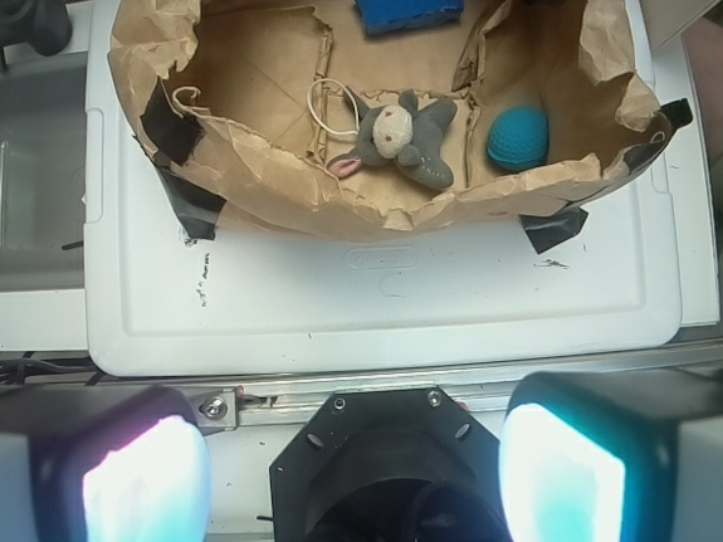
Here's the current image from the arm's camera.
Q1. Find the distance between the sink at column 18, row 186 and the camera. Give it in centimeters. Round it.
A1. 35 centimeters

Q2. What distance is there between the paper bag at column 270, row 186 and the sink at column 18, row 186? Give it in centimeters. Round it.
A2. 35 centimeters

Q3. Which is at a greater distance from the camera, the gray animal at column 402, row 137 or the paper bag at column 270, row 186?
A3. the gray animal

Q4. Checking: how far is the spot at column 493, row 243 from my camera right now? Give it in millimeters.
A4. 284 millimeters

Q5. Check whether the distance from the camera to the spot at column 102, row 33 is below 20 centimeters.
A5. no

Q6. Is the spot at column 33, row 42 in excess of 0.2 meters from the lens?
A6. yes

